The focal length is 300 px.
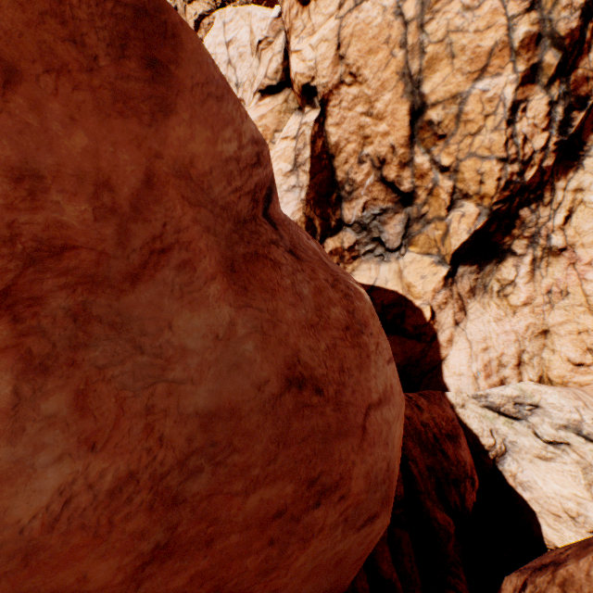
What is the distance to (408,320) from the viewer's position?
1667 cm

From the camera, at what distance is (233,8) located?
34.1 meters

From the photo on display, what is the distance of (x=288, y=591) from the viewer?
2.67m

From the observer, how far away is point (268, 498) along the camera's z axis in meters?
2.36

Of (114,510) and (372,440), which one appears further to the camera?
(372,440)

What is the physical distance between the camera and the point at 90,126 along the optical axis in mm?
1515

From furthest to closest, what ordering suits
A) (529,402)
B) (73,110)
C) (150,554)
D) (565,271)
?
1. (565,271)
2. (529,402)
3. (150,554)
4. (73,110)

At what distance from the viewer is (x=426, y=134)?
15.6 meters

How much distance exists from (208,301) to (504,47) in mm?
18374

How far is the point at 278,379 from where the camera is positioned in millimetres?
2543

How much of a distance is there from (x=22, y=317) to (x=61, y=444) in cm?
63

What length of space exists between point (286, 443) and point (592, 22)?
21030 mm

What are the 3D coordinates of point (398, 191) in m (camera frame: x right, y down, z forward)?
(6.15, -6.32, 17.81)

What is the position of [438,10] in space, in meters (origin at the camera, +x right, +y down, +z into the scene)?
(6.54, -13.14, 13.63)

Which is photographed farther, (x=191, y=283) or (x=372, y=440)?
(x=372, y=440)

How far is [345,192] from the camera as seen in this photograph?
768 inches

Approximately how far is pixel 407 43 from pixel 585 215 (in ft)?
41.1

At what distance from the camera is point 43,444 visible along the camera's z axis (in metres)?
1.35

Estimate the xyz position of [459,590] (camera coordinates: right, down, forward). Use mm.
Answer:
(6007, 10868, 10953)

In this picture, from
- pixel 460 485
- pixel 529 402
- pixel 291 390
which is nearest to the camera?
pixel 291 390

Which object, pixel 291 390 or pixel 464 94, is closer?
pixel 291 390

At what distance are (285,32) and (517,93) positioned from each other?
49.7 ft

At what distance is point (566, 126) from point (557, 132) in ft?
1.50
